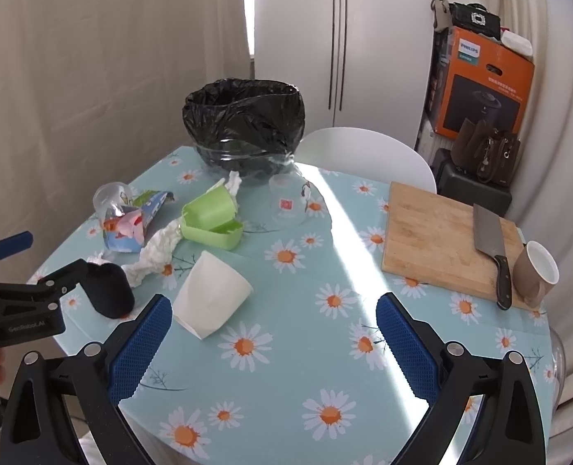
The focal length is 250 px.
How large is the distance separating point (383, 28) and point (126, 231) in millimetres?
1384

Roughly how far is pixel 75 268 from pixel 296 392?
0.822 ft

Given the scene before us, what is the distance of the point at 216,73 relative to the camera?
0.995m

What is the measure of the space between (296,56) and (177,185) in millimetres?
1119

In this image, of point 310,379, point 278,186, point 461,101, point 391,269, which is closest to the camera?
point 310,379

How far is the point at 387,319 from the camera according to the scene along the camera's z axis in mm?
100

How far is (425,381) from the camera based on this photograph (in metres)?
0.065

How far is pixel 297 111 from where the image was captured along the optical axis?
460mm

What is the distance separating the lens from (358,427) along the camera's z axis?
0.208 meters

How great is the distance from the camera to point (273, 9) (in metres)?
0.987

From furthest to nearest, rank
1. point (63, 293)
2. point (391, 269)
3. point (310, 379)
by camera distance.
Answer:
point (391, 269) → point (310, 379) → point (63, 293)

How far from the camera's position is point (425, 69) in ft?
3.144

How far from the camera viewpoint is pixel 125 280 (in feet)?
0.911

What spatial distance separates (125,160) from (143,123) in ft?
0.489

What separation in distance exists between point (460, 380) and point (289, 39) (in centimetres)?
151.5

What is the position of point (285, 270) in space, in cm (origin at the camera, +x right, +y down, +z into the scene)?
(-0.1, 5.6, 36.8)

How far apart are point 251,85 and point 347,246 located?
45.3 centimetres

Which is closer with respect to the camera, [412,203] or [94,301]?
[94,301]

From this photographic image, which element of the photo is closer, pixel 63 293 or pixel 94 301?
pixel 63 293

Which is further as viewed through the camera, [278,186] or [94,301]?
[278,186]

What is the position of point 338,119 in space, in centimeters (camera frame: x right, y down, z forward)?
(31.0, -65.0, 133.6)

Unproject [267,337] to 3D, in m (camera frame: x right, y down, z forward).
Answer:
(-0.022, 0.129, 0.292)

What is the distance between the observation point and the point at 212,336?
288 millimetres
